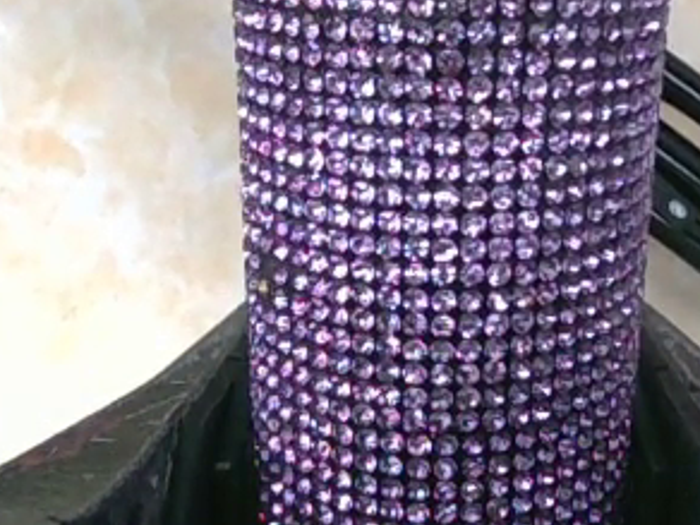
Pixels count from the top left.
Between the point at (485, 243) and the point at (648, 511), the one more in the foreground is the point at (485, 243).
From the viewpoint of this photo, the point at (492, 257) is 3.6 inches away.
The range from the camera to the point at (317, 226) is 3.7 inches.
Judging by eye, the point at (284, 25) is 3.6 inches from the camera.
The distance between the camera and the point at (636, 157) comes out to 3.7 inches.
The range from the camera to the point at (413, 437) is 3.8 inches.
